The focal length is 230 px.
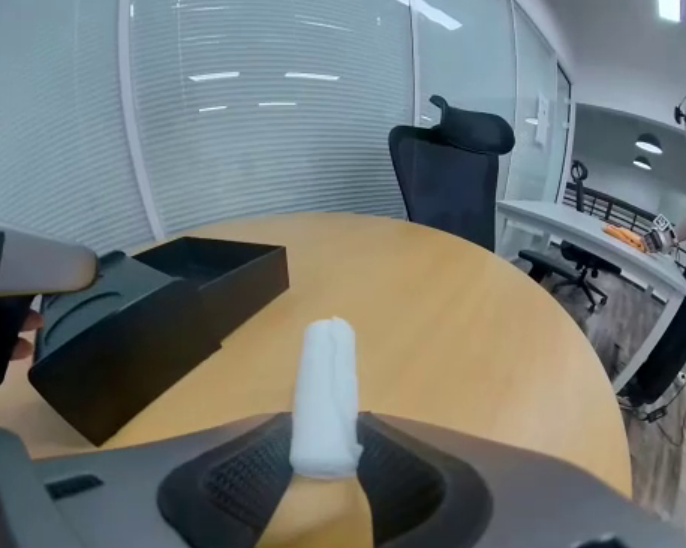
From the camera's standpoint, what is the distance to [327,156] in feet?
2.75

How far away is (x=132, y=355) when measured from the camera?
11.6 cm

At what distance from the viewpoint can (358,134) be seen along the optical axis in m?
0.86

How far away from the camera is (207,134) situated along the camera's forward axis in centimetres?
60.0

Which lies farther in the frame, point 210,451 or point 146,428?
point 146,428

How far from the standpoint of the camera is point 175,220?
25.25 inches

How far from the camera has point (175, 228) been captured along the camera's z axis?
0.65 m

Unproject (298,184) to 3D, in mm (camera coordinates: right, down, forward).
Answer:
(-160, -336, 825)

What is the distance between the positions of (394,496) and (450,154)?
86.6 centimetres

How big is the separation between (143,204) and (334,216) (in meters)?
0.61

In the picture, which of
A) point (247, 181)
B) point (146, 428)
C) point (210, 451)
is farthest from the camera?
point (247, 181)

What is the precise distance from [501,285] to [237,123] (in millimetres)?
826

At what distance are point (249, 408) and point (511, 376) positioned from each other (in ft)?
0.71

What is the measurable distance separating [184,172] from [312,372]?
788 millimetres

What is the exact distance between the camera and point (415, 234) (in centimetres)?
51.3

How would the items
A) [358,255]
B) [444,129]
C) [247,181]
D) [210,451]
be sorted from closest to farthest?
[210,451]
[358,255]
[444,129]
[247,181]

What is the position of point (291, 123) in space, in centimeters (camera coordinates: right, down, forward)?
(-17.0, -53.1, 72.3)

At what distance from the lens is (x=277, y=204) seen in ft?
2.66

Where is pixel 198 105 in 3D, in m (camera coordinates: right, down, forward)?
(-0.427, -0.537, 0.550)

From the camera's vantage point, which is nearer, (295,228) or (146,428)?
(146,428)

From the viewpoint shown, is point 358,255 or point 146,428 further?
point 358,255

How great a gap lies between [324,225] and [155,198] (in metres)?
0.56

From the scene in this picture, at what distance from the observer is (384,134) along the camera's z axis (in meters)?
0.92
